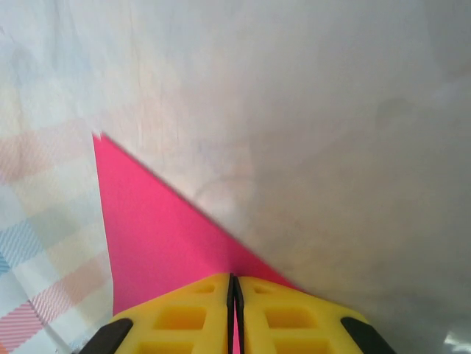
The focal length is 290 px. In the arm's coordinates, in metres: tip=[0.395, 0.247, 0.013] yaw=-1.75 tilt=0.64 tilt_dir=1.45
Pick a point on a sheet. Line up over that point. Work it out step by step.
Sheet: pixel (154, 228)
Where the gripper would land: (239, 283)
Error right in the picture ≈ -0.039 m
Error up in the picture ≈ 0.006 m
Picture right, in the arm's axes = (cos(yaw), sin(yaw)) = (cos(-1.75), sin(-1.75)) = (-0.178, -0.984)
Picture up, in the arm's axes = (-sin(yaw), cos(yaw)) = (0.984, -0.178)
Move = error right * picture right + error up * picture up = -0.039 * (-0.178, -0.984) + 0.006 * (0.984, -0.178) = (0.013, 0.037) m
New position = tip + move = (0.395, 0.247) + (0.013, 0.037) = (0.408, 0.284) m
Distance to move = sqrt(0.013^2 + 0.037^2) = 0.039 m
Lined up before moving (within 0.02 m)? 0.039 >= 0.02, so no
